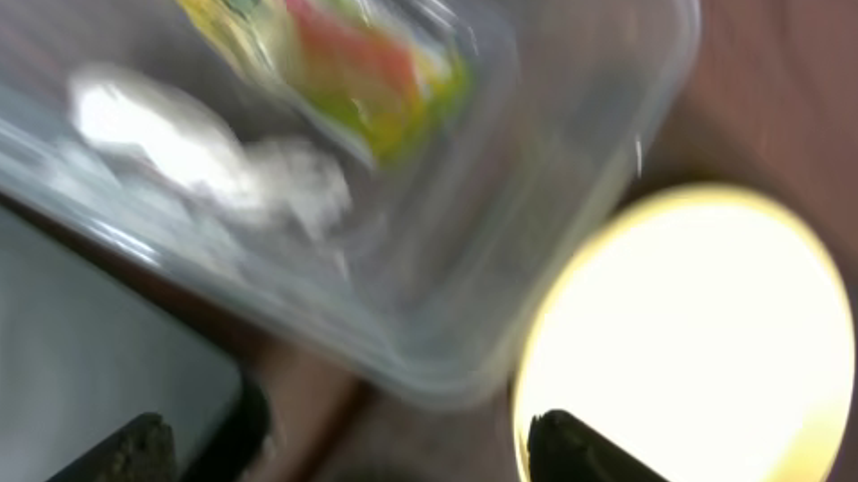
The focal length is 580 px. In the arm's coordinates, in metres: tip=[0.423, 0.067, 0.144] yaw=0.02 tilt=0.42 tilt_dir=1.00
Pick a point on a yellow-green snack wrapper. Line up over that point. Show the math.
Yellow-green snack wrapper: at (310, 34)
Going straight down, the gripper lands at: (257, 279)
Offset right in the image ≈ 0.018 m
Offset up in the image ≈ 0.096 m
Image right, in the arm's axes = (cos(yaw), sin(yaw)) = (cos(0.02), sin(0.02)) = (1.000, 0.020)
Image up, in the arm's axes = (-sin(yaw), cos(yaw)) = (-0.020, 1.000)
Move = offset right × image right + offset up × image up = 0.018 × (1.000, 0.020) + 0.096 × (-0.020, 1.000) = (0.016, 0.096) m
New position = tip + move = (0.423, 0.067) + (0.016, 0.096) = (0.439, 0.163) m
Distance to move = √(0.016² + 0.096²) = 0.097 m
Lined up before the move (within 0.02 m)? 0.097 ≥ 0.02, so no
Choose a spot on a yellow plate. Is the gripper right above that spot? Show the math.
Yellow plate: at (688, 352)
Going straight down, the gripper lands at: (257, 279)
Offset right in the image ≈ 0.208 m
Offset up in the image ≈ -0.040 m
Image right, in the arm's axes = (cos(yaw), sin(yaw)) = (cos(0.02), sin(0.02)) = (1.000, 0.020)
Image up, in the arm's axes = (-sin(yaw), cos(yaw)) = (-0.020, 1.000)
Move = offset right × image right + offset up × image up = 0.208 × (1.000, 0.020) + (-0.040) × (-0.020, 1.000) = (0.209, -0.036) m
New position = tip + move = (0.423, 0.067) + (0.209, -0.036) = (0.632, 0.031) m
Distance to move = √(0.209² + (-0.036)²) = 0.212 m
Lined up (within 0.02 m)? 0.212 ≥ 0.02, so no
